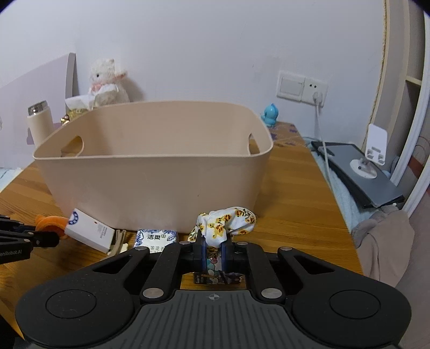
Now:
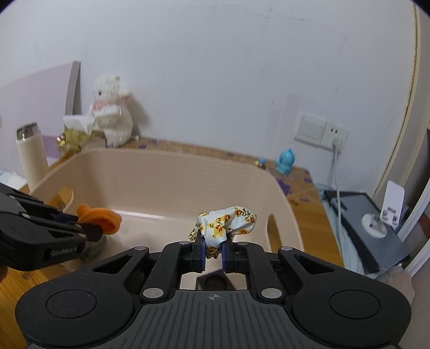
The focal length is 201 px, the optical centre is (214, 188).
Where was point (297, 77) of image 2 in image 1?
[272, 41]
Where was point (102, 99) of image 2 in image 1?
[100, 80]
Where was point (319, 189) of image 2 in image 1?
[307, 142]
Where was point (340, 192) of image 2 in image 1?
[326, 143]
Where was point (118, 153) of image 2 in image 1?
[122, 106]
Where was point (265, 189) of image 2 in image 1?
[243, 118]
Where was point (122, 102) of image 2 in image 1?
[118, 81]
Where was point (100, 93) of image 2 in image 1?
[98, 75]
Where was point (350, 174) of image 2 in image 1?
[335, 126]
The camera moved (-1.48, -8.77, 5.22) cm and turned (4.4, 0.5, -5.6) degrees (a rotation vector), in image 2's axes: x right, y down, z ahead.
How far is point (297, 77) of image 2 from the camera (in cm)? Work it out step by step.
In image 1: (272, 41)
Lens distortion: too large to triangulate
Depth ≈ 46.7 cm
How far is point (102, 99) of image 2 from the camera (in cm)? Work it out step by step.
In image 1: (100, 80)
Lens distortion: too large to triangulate
Depth ≈ 47.9 cm
